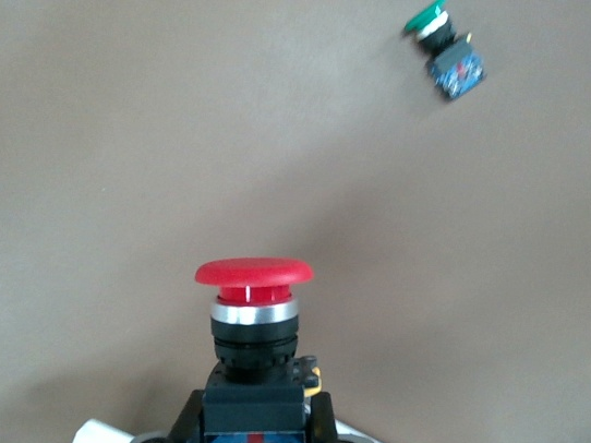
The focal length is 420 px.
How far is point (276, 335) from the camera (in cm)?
13.8
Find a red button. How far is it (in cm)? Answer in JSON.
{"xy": [248, 280], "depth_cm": 13.4}
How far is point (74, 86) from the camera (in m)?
0.411
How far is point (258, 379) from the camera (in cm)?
14.0
